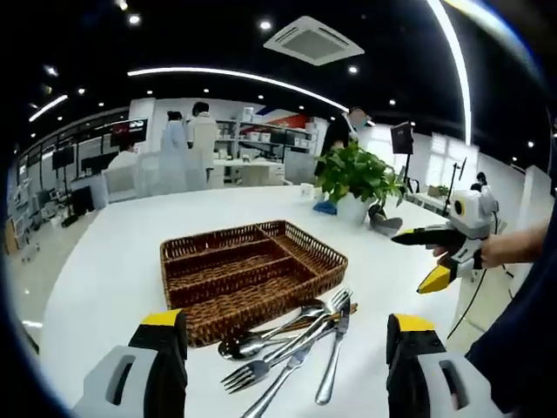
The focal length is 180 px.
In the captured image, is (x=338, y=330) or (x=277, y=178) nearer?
(x=338, y=330)

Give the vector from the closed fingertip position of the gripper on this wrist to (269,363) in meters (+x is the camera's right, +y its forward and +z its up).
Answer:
(-0.023, 0.071, -0.138)

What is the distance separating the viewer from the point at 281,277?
1.216 feet

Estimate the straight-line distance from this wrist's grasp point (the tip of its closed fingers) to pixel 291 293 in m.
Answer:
0.169

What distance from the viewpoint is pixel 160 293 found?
27.0cm

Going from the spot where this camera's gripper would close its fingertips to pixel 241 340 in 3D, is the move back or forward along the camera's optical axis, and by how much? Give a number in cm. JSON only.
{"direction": "forward", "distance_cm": 9.4}

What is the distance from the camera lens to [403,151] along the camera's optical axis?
164.6 cm

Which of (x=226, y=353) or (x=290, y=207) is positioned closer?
(x=226, y=353)

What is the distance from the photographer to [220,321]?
0.693 ft

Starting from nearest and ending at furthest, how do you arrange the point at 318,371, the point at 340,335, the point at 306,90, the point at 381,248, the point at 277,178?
the point at 318,371 → the point at 340,335 → the point at 381,248 → the point at 277,178 → the point at 306,90

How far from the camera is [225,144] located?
3950 mm

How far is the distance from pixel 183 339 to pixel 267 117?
17.855 feet

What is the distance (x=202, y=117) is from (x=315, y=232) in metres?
2.103

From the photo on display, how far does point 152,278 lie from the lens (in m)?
0.297

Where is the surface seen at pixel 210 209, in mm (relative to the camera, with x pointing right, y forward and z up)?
(-308, 680, 57)

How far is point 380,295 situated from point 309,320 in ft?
0.590

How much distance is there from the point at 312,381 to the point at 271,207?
67.2 cm

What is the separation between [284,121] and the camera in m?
4.798

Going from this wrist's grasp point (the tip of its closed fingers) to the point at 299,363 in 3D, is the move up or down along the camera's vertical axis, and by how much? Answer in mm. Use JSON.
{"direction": "down", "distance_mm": 143}

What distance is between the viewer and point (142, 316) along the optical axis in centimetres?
20.9

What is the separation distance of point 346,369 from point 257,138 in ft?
14.969

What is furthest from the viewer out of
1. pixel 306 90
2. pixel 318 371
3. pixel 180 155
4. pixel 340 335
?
pixel 306 90

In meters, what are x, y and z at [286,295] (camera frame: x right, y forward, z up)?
(-0.002, 0.278, -0.114)

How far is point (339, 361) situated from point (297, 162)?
230.9cm

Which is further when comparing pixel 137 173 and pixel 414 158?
pixel 414 158

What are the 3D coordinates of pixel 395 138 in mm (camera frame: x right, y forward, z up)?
(1302, 1786, 1030)

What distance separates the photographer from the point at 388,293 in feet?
1.137
